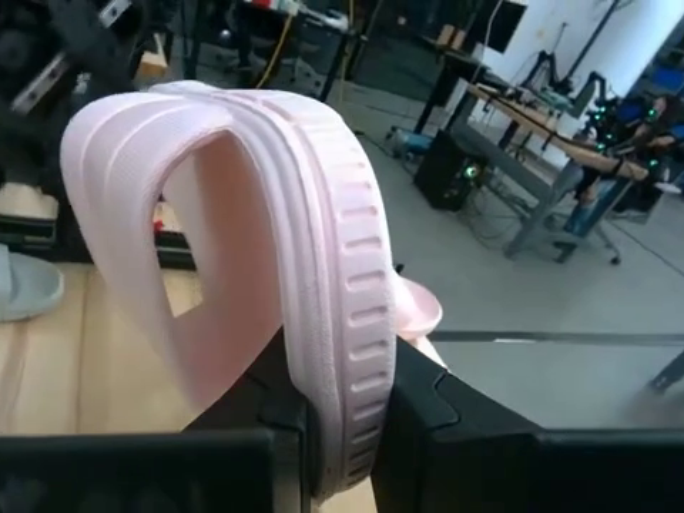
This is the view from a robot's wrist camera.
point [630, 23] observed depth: 3823 mm
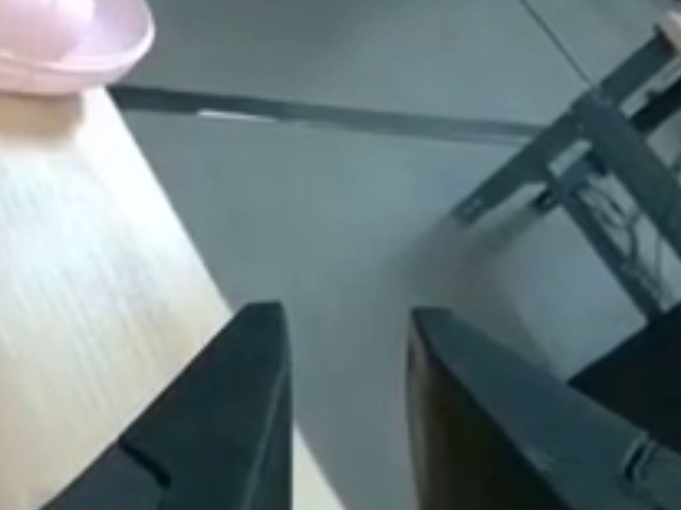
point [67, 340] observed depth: 353 mm
